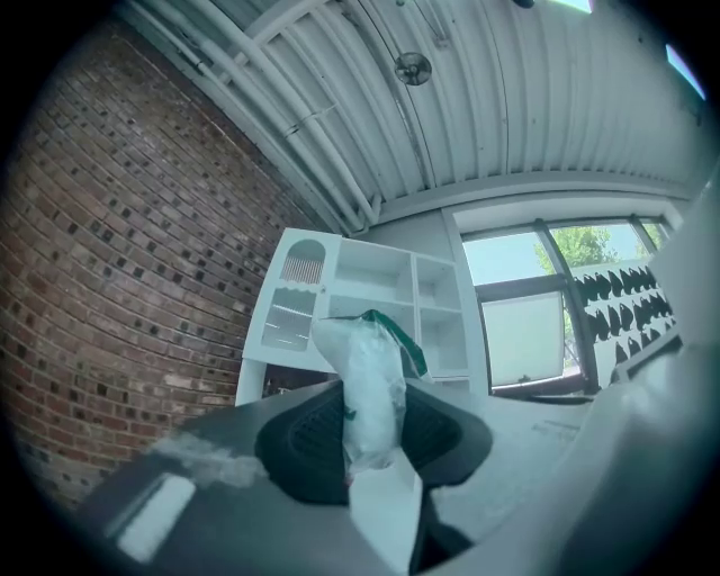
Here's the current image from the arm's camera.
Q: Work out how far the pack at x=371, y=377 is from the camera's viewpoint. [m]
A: ~0.086m
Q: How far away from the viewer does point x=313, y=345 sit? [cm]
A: ~59.4cm
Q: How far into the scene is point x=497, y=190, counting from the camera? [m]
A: ~1.128m
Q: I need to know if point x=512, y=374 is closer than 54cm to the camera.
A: no
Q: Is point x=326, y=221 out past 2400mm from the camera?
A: no
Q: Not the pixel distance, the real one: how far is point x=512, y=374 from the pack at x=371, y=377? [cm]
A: ~165.7cm
